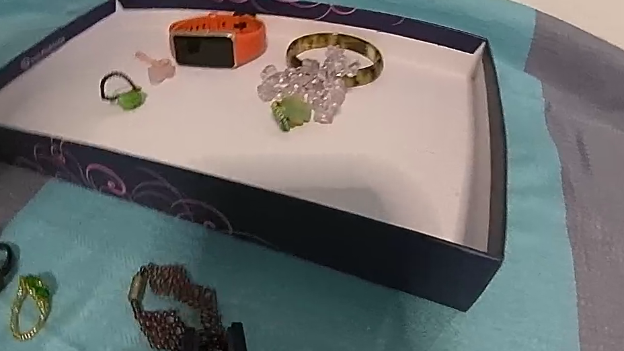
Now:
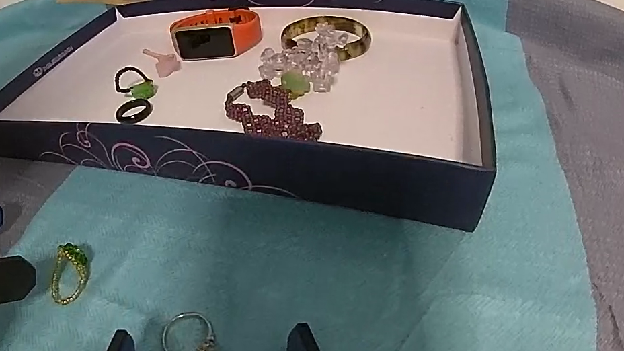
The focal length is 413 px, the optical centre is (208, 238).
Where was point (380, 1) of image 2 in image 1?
[397, 25]
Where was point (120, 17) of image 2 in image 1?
[119, 8]
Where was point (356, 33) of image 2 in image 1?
[368, 57]
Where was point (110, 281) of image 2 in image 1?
[71, 321]
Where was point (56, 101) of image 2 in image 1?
[36, 102]
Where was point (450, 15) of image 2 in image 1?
[471, 49]
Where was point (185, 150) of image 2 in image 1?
[162, 184]
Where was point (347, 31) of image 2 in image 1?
[359, 53]
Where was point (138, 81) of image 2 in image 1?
[124, 88]
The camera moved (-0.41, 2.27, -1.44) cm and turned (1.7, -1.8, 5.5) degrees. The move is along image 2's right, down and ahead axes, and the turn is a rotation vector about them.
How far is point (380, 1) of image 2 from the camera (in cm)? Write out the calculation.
Match in image 1: (397, 25)
Lens distortion: too large to triangulate
Estimated depth ~ 23.7 cm
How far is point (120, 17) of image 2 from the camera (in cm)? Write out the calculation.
Match in image 1: (119, 8)
Lens distortion: too large to triangulate
Estimated depth ~ 33.9 cm
